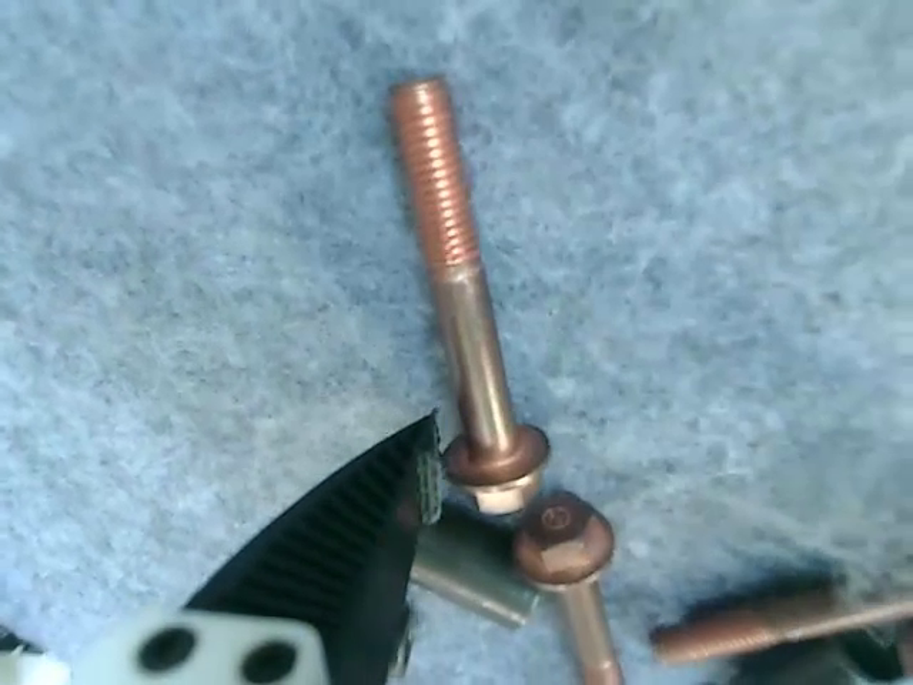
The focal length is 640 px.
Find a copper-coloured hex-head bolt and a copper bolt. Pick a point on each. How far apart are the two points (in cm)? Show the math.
Copper-coloured hex-head bolt: pixel (495, 460), depth ≈ 11.8 cm
Copper bolt: pixel (759, 627), depth ≈ 13.2 cm
Difference in the image plane ≈ 6.6 cm
Depth difference = 13.2 − 11.8 = 1.4 cm
Total distance = √(difference in the image plane² + depth difference²) = √(6.6² + 1.4²) = 6.7 cm
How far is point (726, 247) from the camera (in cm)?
10.2
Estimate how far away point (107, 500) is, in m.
0.163
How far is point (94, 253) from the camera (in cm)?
12.5
